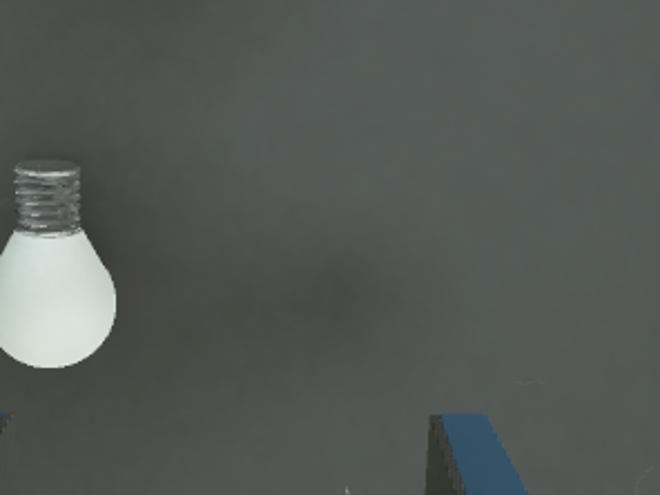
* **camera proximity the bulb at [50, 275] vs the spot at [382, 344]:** the bulb at [50, 275]
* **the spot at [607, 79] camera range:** 25.6cm
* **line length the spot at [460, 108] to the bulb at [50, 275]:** 11.7cm
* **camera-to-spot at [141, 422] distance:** 28.1cm
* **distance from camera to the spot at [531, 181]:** 26.4cm
